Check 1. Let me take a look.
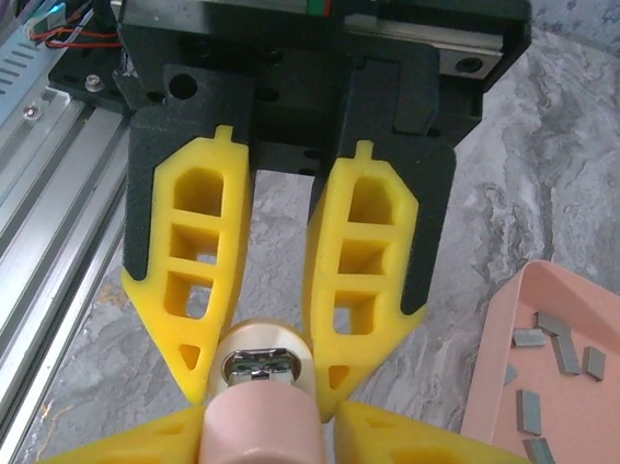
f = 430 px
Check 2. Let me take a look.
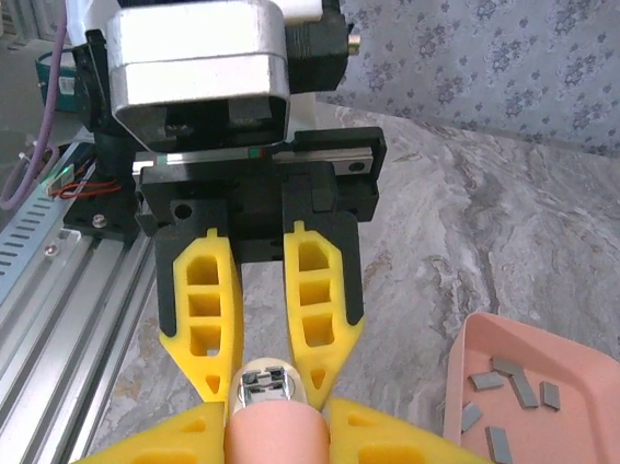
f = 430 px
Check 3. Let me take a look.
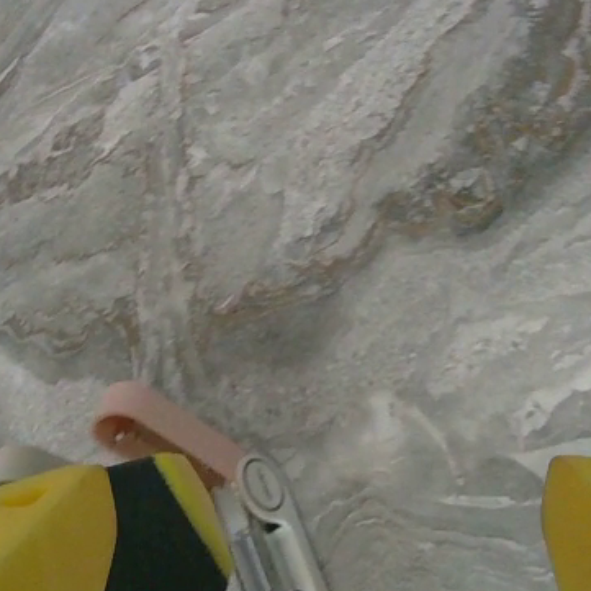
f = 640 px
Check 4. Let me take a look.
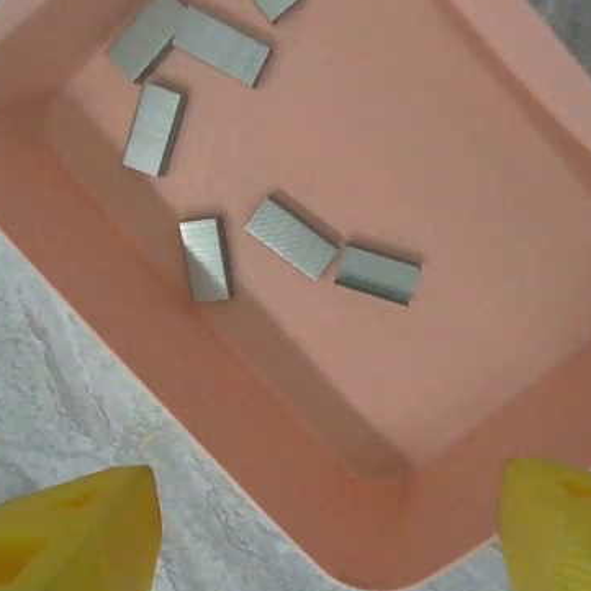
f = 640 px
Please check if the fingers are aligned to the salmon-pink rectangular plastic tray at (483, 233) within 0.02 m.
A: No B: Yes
A
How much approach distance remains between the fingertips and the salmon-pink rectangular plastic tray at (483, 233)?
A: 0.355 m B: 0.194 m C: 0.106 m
C
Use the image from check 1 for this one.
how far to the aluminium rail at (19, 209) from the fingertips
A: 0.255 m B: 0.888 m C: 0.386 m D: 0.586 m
A
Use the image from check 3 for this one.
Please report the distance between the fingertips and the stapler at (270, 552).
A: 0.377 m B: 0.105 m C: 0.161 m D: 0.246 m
C
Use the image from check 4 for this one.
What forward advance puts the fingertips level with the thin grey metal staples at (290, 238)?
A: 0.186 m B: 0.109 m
B
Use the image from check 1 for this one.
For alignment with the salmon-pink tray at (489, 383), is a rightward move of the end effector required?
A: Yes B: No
A
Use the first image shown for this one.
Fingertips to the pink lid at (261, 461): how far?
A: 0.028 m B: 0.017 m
A
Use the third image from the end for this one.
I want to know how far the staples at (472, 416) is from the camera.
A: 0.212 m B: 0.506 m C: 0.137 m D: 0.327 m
D
